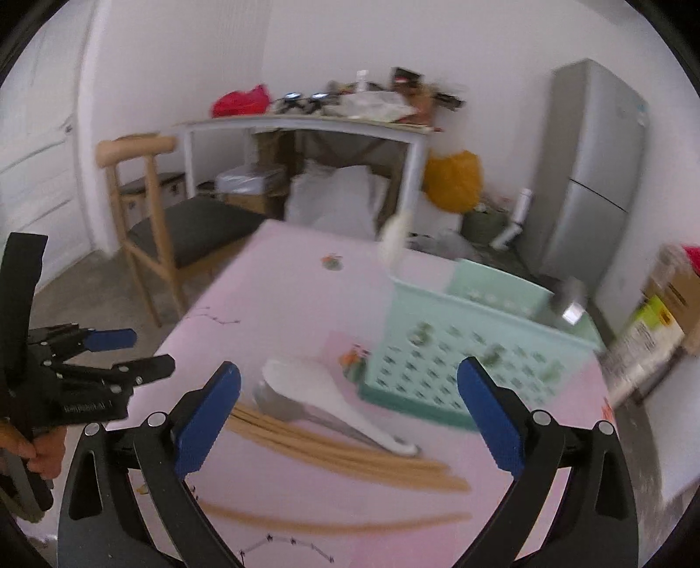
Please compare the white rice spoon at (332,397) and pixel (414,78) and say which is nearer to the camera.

the white rice spoon at (332,397)

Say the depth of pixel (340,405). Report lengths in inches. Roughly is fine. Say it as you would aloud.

nine inches

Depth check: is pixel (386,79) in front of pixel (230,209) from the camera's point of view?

no

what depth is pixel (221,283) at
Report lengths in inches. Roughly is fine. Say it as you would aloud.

fifteen inches

